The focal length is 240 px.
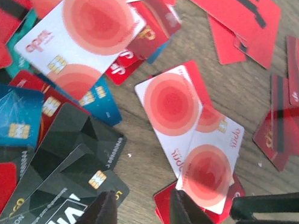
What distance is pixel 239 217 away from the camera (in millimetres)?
163

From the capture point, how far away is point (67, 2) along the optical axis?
0.168 meters

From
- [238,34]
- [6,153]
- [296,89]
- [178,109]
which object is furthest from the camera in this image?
[296,89]

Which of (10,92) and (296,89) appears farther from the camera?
(296,89)

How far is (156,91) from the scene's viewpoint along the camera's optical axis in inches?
7.73

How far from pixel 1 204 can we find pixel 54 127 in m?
0.053

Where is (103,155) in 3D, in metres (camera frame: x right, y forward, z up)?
(-0.032, 0.167, -0.031)

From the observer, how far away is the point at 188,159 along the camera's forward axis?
0.201m

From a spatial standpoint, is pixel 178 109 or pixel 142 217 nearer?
pixel 142 217

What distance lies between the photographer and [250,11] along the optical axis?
26.0cm

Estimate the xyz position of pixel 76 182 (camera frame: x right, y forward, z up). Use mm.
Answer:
(-49, 155, -47)

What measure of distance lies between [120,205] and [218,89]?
0.453ft

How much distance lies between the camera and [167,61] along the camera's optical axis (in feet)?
0.680

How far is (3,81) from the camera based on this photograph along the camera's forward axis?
0.143 m

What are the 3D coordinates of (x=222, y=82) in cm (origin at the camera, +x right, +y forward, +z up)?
(7.1, 23.2, 2.8)

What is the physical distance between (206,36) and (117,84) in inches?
4.24

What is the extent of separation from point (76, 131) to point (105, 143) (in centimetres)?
2.2

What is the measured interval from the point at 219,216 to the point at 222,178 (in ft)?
0.109

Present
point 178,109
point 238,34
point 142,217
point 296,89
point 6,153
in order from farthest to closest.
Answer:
point 296,89 > point 238,34 > point 178,109 > point 142,217 > point 6,153

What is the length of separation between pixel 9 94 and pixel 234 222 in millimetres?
213

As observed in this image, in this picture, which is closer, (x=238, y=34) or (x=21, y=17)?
(x=21, y=17)

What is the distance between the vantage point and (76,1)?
17.1 centimetres

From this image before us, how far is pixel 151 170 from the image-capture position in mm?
187
